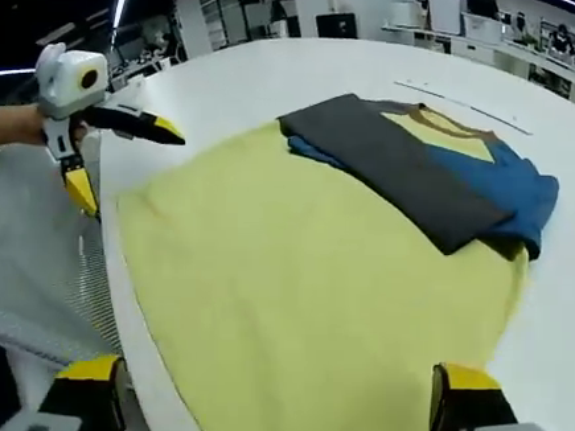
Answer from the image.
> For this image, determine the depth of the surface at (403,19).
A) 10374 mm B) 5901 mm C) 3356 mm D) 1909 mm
D
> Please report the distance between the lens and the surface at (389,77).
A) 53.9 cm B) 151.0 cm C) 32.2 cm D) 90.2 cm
A
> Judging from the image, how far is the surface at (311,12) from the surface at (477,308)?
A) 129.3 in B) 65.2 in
A
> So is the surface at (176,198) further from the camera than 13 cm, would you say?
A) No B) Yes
B
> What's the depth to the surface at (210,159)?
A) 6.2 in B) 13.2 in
B
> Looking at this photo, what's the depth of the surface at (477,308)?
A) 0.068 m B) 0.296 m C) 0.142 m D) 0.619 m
C
